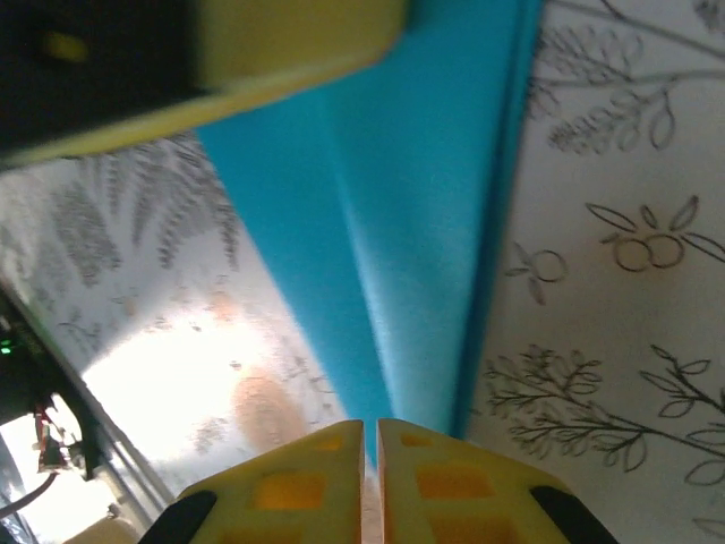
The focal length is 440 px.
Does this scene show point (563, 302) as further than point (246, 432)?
No

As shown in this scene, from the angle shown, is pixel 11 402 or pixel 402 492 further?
pixel 11 402

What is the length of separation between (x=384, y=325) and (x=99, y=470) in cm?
32.0

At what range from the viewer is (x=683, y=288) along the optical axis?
2.50 inches

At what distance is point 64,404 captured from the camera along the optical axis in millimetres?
296

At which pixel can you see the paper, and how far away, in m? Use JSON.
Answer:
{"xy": [419, 226], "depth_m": 0.089}

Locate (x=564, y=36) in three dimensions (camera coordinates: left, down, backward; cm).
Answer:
(-2.9, -3.4, -6.4)

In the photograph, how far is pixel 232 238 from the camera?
5.18 inches

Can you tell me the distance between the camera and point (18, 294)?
0.328 meters

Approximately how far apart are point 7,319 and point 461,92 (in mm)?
411

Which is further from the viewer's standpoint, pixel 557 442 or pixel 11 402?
pixel 11 402

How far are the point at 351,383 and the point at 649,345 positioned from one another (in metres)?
0.069

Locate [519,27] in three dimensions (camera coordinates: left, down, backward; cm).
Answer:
(-2.3, -3.7, -6.7)

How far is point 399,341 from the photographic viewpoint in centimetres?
10.0

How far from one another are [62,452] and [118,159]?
0.277 metres

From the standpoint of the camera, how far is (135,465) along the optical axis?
262 mm

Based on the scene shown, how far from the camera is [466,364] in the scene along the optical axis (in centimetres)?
9.1

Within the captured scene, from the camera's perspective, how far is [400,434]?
0.081 metres
